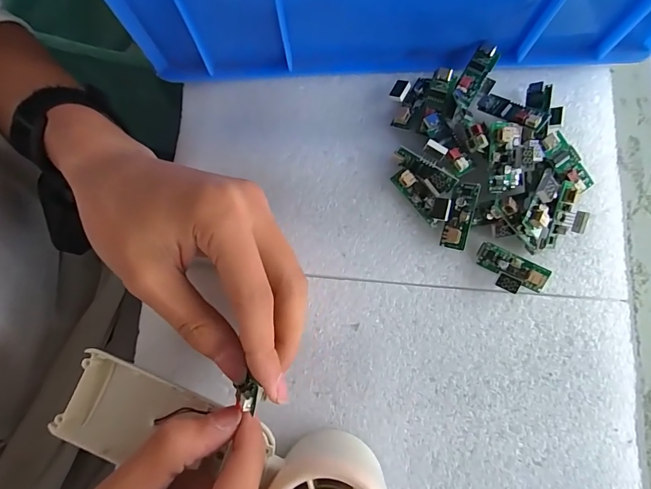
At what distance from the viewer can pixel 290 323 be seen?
17.9cm

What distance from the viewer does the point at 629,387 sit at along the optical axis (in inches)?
8.25

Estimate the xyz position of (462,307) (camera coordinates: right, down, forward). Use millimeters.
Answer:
(78, 35, 219)

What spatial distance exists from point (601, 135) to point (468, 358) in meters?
0.163

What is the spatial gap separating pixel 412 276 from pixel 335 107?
0.116 m

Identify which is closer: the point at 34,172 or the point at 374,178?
the point at 374,178

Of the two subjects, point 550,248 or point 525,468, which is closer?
point 525,468

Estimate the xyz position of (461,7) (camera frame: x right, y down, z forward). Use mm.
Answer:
(74, -129, 211)

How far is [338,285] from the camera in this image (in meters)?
0.222

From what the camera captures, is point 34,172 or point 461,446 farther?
point 34,172

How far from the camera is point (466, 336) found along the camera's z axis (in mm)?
215

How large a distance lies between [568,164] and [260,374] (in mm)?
206

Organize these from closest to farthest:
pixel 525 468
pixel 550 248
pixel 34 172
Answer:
pixel 525 468, pixel 550 248, pixel 34 172

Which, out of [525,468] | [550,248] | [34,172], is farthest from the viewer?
[34,172]

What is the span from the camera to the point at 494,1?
0.207 m

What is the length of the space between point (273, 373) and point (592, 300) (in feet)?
0.596

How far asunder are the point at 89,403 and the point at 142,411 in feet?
0.084

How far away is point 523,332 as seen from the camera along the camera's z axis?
215 mm

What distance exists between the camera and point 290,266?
0.182 metres

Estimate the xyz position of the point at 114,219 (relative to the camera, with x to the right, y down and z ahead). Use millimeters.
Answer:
(-94, -11, 172)

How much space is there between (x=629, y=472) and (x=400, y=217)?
0.180 metres

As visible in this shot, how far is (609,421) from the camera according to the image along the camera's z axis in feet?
0.679

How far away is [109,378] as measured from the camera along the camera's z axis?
20.0 centimetres
